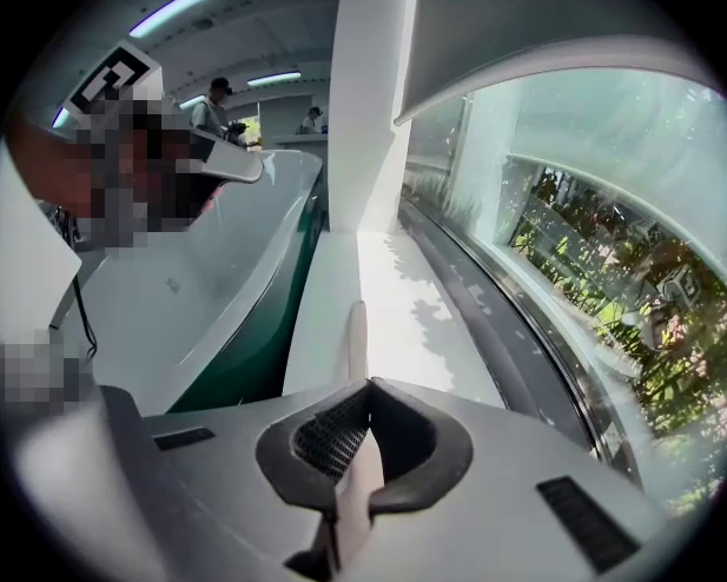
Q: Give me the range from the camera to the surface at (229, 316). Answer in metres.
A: 0.158 metres
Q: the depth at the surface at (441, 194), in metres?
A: 0.690 metres
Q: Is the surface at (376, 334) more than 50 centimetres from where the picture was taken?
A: no
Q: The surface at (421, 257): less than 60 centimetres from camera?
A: yes
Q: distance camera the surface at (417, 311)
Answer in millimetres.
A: 309 millimetres
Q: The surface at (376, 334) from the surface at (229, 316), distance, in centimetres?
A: 19.7 centimetres
